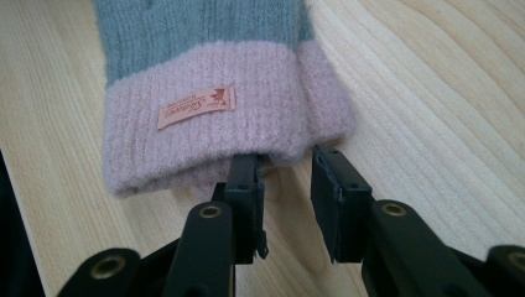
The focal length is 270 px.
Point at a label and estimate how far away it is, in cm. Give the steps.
Position in the image: (213, 99)
Edges: (158, 116), (235, 95)
Apparent size = sqrt((235 - 158)^2 + (116 - 95)^2) = 80 px
Real size ≈ 3.4 cm
Depth = focal length * real size / apparent size = 270 * 3.4 / 80 = 11.5 cm
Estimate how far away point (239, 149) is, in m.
0.097
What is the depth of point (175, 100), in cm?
11.6
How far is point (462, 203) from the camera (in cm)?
11.6
